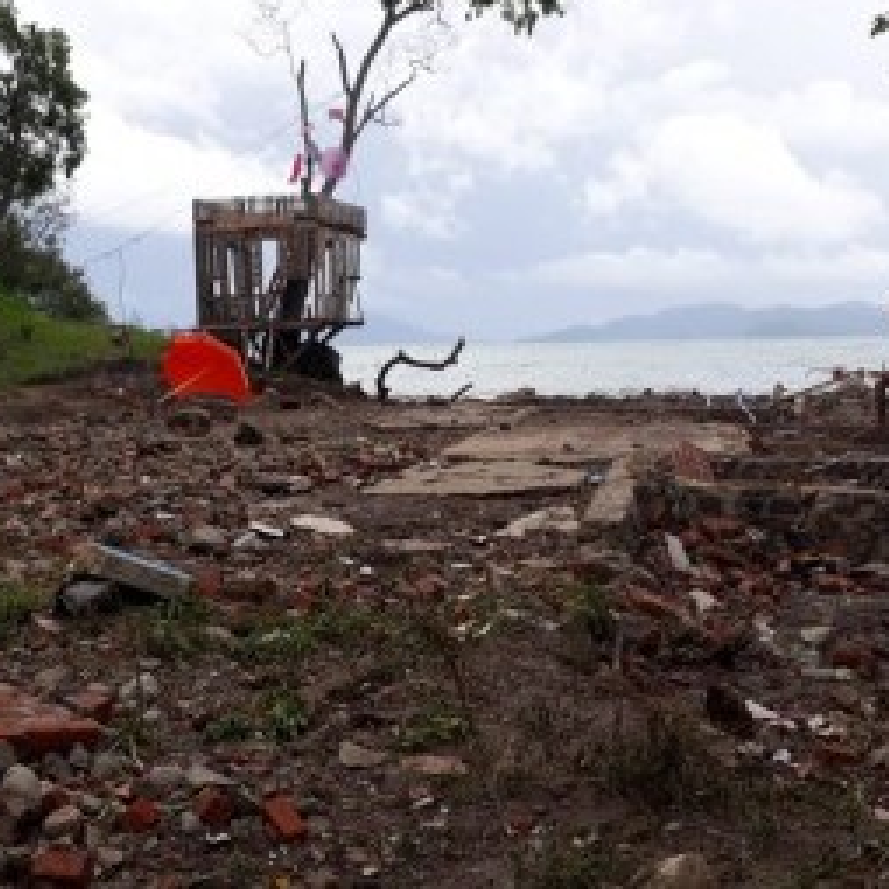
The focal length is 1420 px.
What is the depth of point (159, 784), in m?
4.273
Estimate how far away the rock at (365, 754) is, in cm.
446.5
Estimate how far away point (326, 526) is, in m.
8.078
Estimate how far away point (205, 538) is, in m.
7.504
